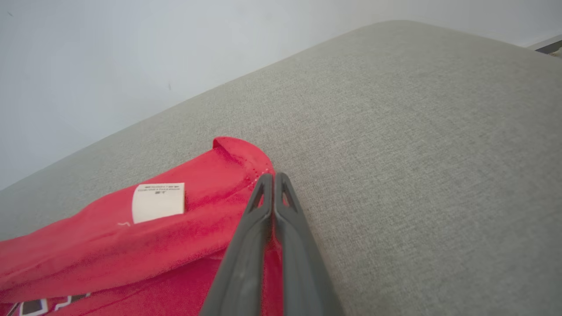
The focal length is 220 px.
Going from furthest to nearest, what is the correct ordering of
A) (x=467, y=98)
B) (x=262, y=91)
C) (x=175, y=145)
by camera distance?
(x=262, y=91)
(x=175, y=145)
(x=467, y=98)

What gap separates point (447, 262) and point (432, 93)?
14.2 cm

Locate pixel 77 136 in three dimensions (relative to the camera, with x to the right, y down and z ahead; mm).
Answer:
(-531, -96, 535)

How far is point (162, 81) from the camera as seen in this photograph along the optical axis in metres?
0.495

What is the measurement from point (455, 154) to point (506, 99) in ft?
0.234

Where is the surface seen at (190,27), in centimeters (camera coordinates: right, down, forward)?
(-19.1, -30.5, 44.1)

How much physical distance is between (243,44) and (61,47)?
0.379 metres

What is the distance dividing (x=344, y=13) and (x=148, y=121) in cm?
46.6

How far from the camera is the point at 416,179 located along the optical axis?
5.12 inches

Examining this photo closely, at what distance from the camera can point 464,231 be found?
0.105 m

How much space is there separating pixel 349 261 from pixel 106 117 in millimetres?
652

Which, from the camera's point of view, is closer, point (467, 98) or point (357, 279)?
point (357, 279)

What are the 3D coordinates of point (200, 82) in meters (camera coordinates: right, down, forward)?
(-0.195, -0.219, 0.511)

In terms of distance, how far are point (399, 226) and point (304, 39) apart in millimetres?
507

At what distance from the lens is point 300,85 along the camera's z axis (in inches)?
9.81

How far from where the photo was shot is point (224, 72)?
50.7 cm

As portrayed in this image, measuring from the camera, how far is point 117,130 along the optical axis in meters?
0.544

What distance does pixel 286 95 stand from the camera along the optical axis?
0.796 feet

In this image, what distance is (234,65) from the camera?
0.502 metres

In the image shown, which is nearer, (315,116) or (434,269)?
(434,269)

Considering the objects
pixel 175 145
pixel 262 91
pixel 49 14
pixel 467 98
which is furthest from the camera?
pixel 49 14

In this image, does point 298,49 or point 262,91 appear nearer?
point 262,91

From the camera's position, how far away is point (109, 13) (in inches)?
15.80
